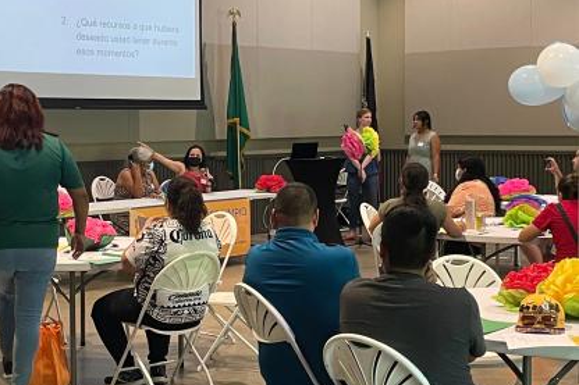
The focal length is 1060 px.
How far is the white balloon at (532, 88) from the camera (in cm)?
686.3
